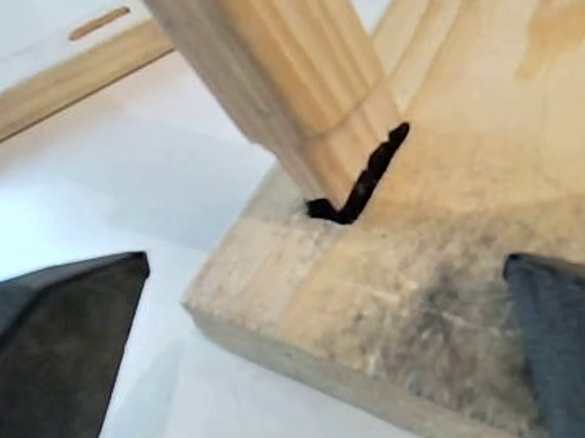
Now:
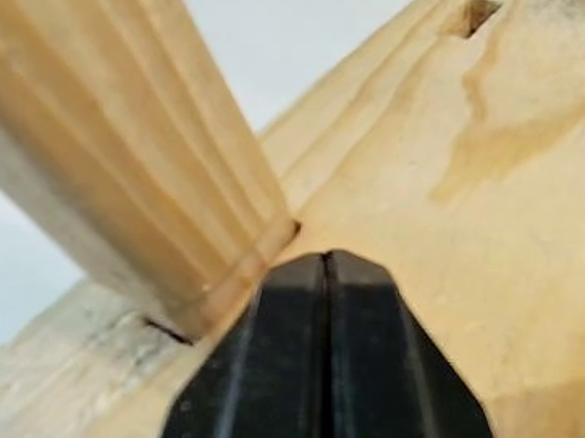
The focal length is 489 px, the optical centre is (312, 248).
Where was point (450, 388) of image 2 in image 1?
on the gripper
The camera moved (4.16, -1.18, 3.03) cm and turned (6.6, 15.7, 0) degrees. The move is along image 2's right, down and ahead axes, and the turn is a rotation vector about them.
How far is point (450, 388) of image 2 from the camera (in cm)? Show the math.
Same point in image 1: it moves with the camera, so can't triangulate
Depth ≈ 6.2 cm
